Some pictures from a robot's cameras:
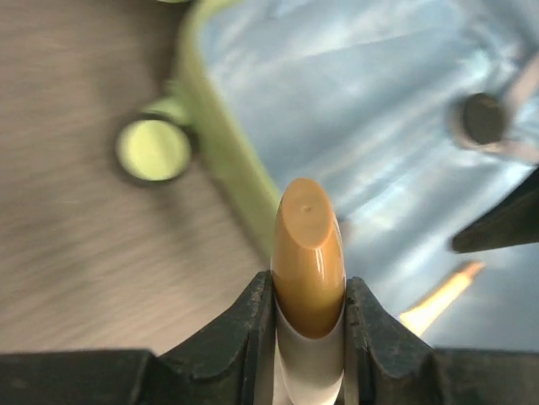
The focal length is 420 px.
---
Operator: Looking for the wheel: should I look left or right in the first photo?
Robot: left
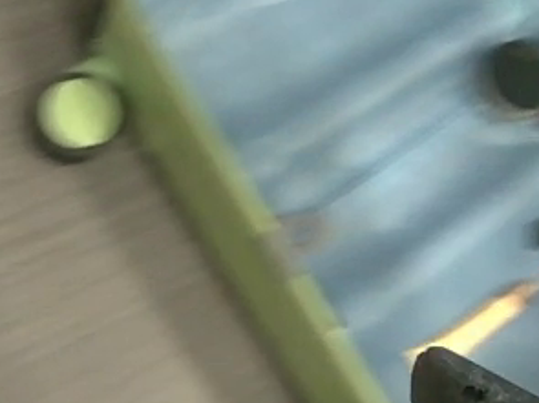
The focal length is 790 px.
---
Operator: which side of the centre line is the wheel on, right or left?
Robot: left
